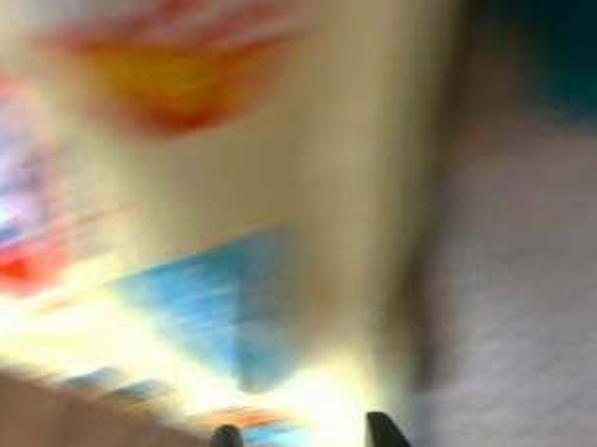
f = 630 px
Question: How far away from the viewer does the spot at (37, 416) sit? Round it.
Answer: The range from the camera to the spot at (37, 416) is 19 centimeters.

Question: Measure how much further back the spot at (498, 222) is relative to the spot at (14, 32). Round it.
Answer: From the camera, the spot at (498, 222) is more distant than the spot at (14, 32) by 4 centimeters.

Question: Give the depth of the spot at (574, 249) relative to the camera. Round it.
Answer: The range from the camera to the spot at (574, 249) is 12 centimeters.

